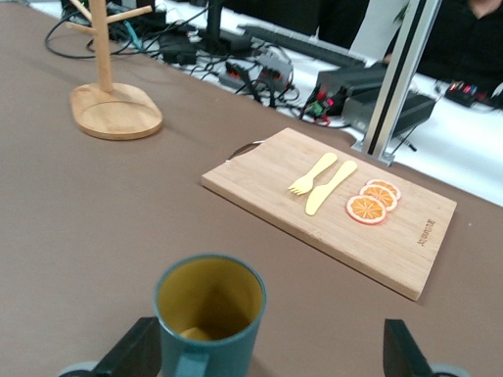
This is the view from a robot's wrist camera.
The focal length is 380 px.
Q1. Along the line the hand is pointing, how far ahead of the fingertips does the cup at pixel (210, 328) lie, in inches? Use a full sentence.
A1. Projected onto the approach axis, the distance from the fingertips to the cup at pixel (210, 328) comes to 7.5 in.

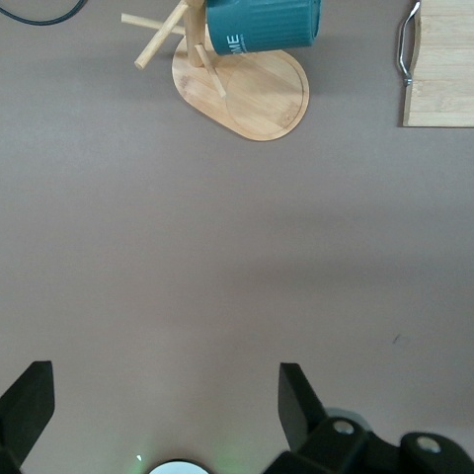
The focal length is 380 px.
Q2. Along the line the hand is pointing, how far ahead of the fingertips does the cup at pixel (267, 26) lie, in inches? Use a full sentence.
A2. Projected onto the approach axis, the distance from the fingertips to the cup at pixel (267, 26) comes to 8.6 in.

